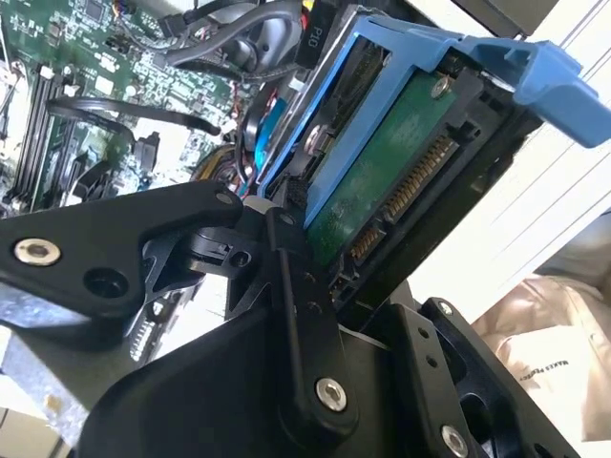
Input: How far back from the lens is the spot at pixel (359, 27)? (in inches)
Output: about 6.5 inches
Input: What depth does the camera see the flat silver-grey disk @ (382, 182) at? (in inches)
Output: about 4.0 inches
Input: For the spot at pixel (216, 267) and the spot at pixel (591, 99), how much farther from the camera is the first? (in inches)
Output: about 1.4 inches
